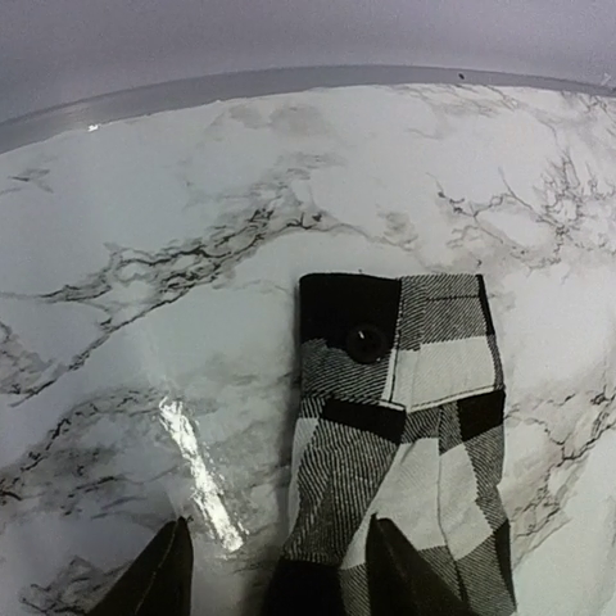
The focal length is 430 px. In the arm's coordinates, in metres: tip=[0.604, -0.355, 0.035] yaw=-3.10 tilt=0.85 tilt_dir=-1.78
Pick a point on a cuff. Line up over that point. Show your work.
Cuff: pixel (395, 334)
Going straight down, the gripper lands at: (259, 532)
Gap right in the image ≈ 0.037 m
Gap up in the image ≈ 0.055 m
Image right, in the arm's axes = (cos(yaw), sin(yaw)) = (cos(-3.10), sin(-3.10)) = (-0.999, -0.042)
Image up, in the arm's axes = (-sin(yaw), cos(yaw)) = (0.042, -0.999)
Move = gap right × image right + gap up × image up = 0.037 × (-0.999, -0.042) + 0.055 × (0.042, -0.999) = (-0.035, -0.056) m
Target = tip + move = (0.604, -0.355) + (-0.035, -0.056) = (0.569, -0.411) m
Distance to move = √((-0.035)² + (-0.056)²) = 0.066 m
Lined up already (within 0.02 m)? 0.066 ≥ 0.02, so no
